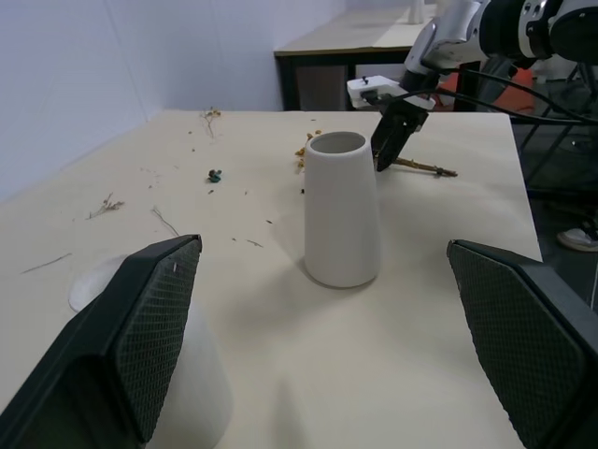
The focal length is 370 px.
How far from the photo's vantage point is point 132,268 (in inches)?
2.93

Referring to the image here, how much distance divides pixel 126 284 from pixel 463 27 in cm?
42.6

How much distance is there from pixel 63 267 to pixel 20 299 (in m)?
0.053

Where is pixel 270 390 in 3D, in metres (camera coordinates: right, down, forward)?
(-0.020, 0.117, 0.261)

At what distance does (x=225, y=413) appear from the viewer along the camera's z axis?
0.774 ft

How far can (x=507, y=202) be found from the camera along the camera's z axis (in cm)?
42.1

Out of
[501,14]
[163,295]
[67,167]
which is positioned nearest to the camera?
[163,295]

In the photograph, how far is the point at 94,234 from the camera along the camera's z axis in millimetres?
463

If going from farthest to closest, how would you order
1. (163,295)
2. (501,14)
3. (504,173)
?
1. (504,173)
2. (501,14)
3. (163,295)

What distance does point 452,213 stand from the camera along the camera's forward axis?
41.4 cm

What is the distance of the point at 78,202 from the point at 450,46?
0.535 meters

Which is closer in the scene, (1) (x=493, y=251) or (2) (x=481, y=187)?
(1) (x=493, y=251)

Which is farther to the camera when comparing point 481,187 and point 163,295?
point 481,187

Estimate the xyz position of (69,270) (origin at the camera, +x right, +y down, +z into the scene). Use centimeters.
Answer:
(-25.6, 5.0, 40.7)

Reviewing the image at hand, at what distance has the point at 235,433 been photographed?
23.8 cm

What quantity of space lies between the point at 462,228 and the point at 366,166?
16.5cm

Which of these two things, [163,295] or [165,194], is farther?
[165,194]

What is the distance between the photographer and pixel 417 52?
0.437 meters

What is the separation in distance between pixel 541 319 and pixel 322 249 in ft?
0.839

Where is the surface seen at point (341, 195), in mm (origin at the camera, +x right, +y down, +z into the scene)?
(33, -24, 291)

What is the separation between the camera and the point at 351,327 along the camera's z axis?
11.75 inches

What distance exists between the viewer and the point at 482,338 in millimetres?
86

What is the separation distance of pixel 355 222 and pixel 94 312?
0.253 m
